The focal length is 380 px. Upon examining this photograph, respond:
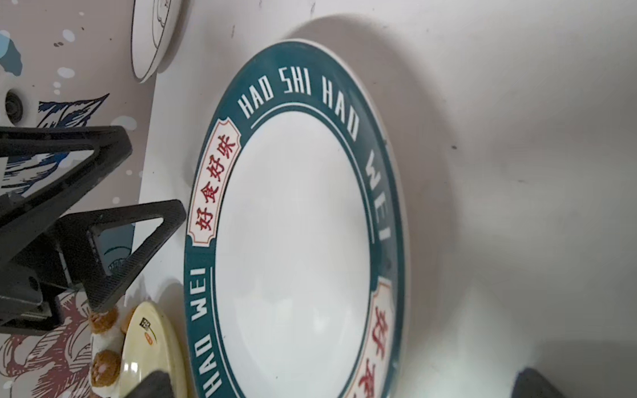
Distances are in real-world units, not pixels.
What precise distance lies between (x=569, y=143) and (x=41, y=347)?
0.584 meters

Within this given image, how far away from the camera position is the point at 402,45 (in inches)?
5.32

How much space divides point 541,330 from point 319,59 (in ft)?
0.369

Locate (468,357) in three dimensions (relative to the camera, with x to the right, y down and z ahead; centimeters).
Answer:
(4.3, 4.2, 11.1)

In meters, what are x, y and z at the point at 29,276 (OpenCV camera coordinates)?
(-0.148, 0.036, 0.212)

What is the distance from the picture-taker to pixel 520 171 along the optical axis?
9.9 cm

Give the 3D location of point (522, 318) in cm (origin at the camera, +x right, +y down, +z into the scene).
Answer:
(5.3, 2.9, 9.8)

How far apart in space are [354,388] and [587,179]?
0.317 feet

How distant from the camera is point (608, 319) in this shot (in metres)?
0.082

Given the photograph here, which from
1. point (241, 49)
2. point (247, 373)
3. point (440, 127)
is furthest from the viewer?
point (241, 49)

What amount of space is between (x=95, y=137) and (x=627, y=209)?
0.208 meters

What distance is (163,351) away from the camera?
1.027 feet

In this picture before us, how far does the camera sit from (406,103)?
0.434ft

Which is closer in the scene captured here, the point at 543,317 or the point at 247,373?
the point at 543,317

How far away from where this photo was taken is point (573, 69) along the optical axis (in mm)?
89

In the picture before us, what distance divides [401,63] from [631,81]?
72 millimetres

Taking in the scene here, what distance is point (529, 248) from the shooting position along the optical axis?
0.097 m

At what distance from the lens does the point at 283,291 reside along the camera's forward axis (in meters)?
0.190

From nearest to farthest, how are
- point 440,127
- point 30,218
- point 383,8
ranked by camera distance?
point 440,127, point 383,8, point 30,218

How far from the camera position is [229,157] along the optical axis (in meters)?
0.231

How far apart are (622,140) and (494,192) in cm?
3.2

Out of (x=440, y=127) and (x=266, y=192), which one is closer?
(x=440, y=127)

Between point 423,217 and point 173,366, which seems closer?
point 423,217
